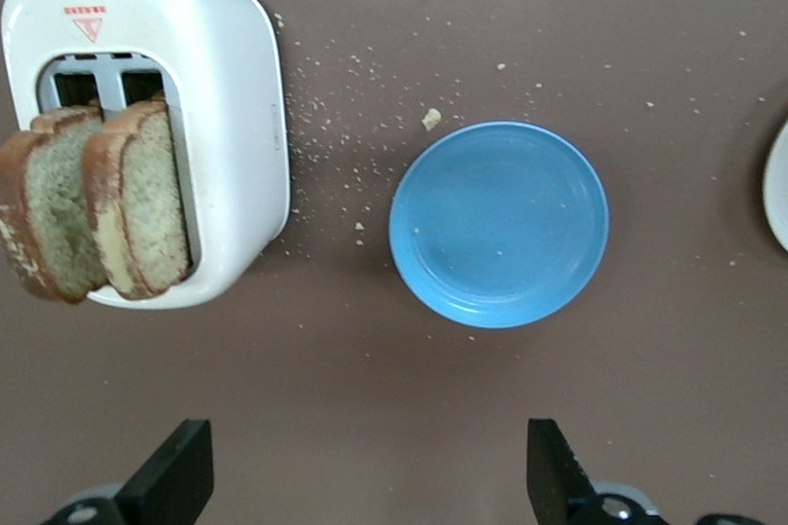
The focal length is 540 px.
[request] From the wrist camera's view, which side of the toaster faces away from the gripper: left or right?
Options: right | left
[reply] left
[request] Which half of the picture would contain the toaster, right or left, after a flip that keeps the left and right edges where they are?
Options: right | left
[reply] left
